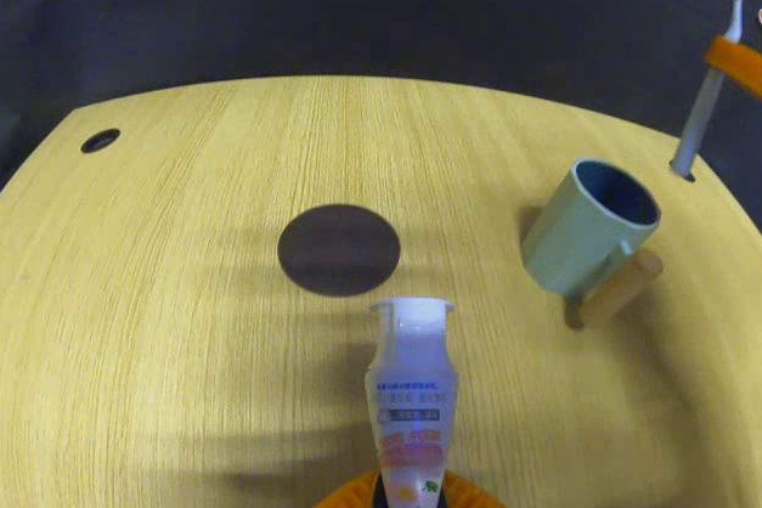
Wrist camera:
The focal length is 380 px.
the dark round coaster distance from viewpoint	268mm
wooden counter visible	1
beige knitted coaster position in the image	beige knitted coaster not found
